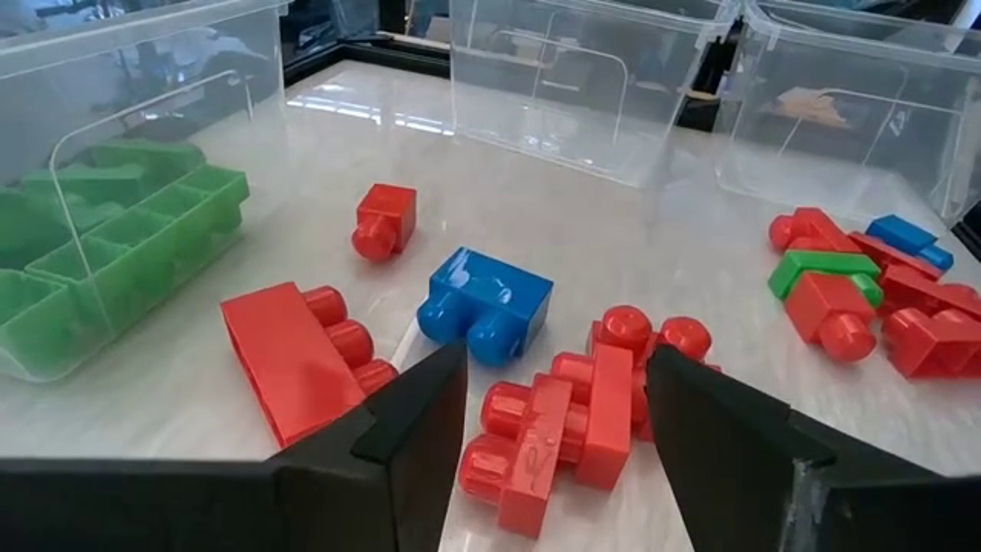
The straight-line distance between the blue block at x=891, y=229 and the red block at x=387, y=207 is 0.388 meters.
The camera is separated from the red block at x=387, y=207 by 0.337 meters.
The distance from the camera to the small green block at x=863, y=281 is 0.333 meters.
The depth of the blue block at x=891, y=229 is 0.386 meters.
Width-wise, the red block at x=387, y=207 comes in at 0.040 meters.
